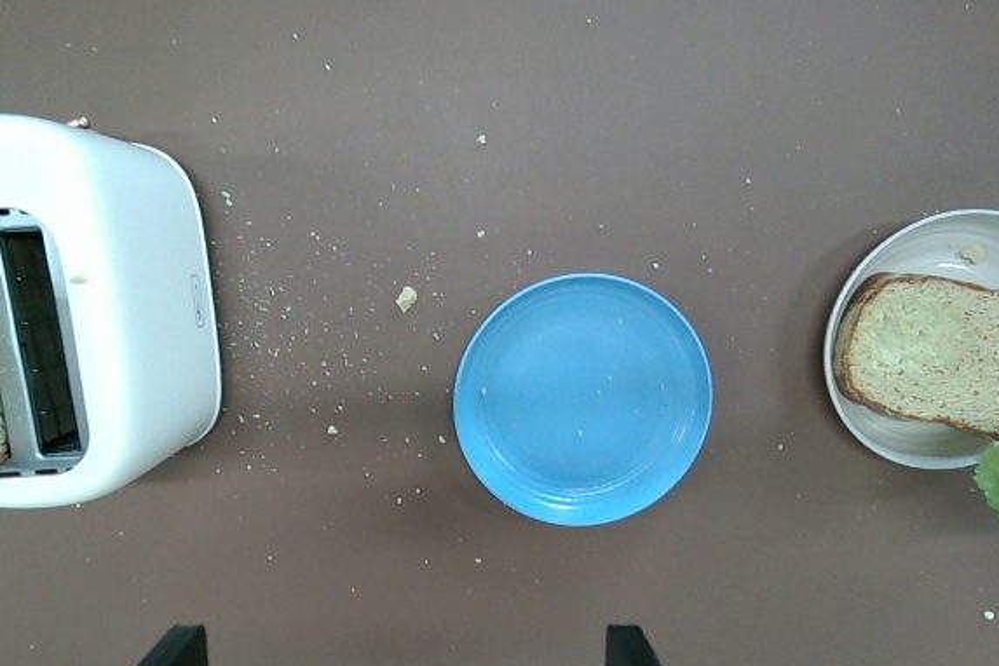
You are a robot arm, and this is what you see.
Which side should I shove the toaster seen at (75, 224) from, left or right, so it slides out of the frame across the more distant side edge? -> left
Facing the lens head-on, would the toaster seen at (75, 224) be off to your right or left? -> right
